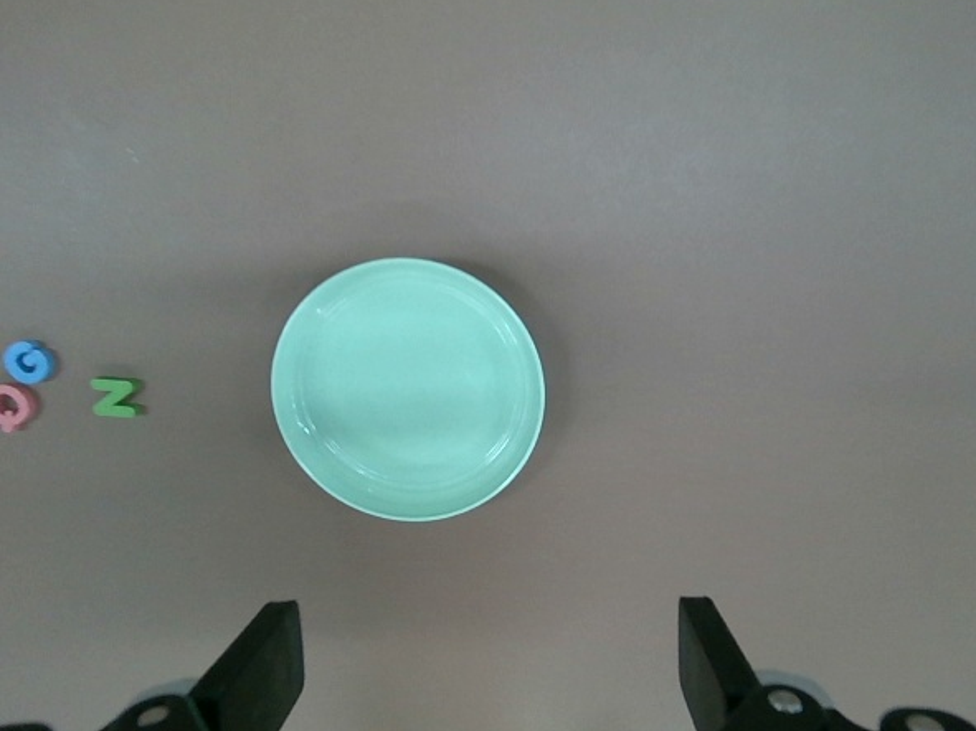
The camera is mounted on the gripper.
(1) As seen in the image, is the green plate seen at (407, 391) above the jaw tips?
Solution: yes
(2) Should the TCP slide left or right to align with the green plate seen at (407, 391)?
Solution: left
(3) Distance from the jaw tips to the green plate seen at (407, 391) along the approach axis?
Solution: 32.5 cm
